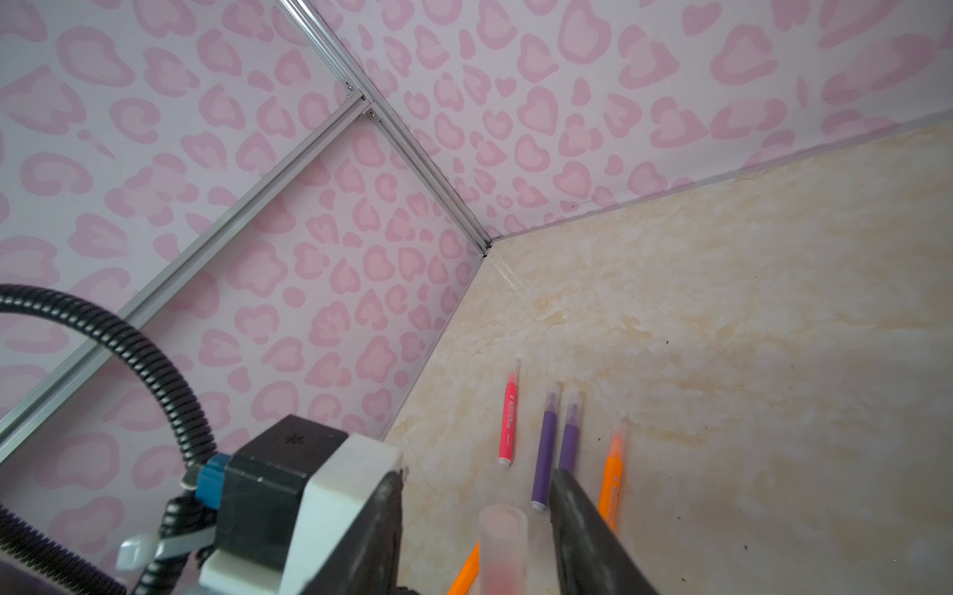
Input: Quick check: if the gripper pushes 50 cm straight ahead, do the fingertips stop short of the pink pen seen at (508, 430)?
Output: no
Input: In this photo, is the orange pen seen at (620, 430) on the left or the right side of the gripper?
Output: right
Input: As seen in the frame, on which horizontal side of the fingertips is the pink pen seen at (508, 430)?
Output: right
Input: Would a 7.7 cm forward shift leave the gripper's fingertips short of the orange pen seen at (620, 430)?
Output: yes
